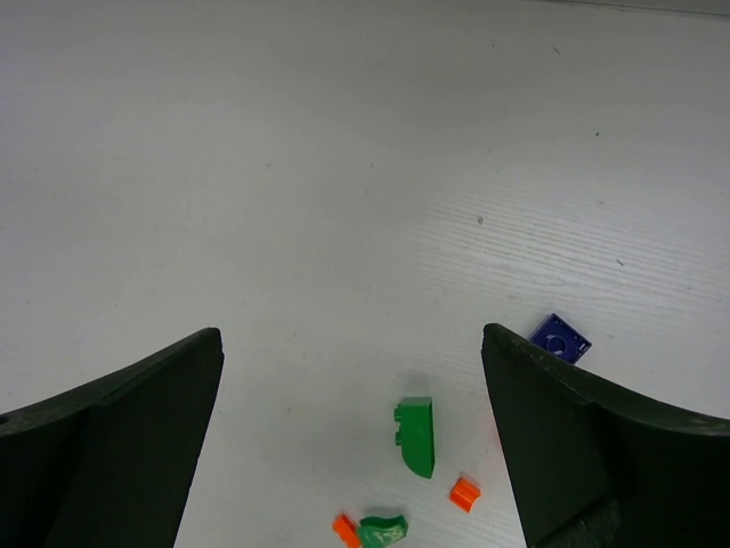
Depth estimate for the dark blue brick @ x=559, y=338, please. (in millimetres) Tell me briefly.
Close to 302 millimetres.

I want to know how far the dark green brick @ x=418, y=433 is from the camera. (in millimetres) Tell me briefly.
About 298 millimetres from the camera.

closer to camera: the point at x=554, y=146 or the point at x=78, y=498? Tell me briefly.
That would be the point at x=78, y=498.

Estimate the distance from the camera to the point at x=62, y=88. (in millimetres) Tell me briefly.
The point at x=62, y=88 sits about 422 millimetres away.

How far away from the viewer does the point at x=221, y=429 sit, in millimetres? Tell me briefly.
About 360 millimetres from the camera.

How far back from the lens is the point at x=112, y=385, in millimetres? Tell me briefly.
I'd say 94 millimetres.

